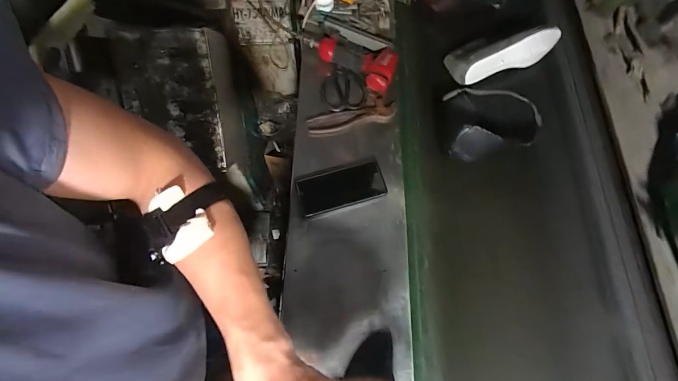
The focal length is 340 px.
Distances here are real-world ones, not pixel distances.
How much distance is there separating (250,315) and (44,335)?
15.0cm

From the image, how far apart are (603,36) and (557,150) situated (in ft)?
1.119

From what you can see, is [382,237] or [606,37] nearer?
[382,237]

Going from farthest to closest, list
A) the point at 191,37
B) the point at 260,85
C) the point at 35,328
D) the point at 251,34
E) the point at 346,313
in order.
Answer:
the point at 260,85 → the point at 251,34 → the point at 191,37 → the point at 346,313 → the point at 35,328

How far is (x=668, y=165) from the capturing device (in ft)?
2.301

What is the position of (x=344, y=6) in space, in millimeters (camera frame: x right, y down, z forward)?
(17, -516, 961)

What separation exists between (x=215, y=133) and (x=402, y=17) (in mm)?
673

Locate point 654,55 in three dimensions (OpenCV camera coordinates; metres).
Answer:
(0.718, -0.308, 0.780)

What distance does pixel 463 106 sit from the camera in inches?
30.75

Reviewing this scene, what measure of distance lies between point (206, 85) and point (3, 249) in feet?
2.569

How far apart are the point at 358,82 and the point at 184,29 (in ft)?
1.583

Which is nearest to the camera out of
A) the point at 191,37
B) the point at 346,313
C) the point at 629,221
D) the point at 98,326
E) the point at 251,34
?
the point at 98,326

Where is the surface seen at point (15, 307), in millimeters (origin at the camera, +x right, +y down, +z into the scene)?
(-181, 65, 191)

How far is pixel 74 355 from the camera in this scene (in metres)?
0.235

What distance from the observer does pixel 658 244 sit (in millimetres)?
671

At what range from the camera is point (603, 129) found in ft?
2.530

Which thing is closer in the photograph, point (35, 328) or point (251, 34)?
point (35, 328)

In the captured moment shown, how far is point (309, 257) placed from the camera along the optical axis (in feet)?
2.078

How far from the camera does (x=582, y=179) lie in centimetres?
81.8

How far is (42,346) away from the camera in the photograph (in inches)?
8.28

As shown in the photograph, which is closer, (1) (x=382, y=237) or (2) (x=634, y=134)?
(1) (x=382, y=237)

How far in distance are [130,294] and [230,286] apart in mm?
81

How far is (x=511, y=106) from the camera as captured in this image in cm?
81.3
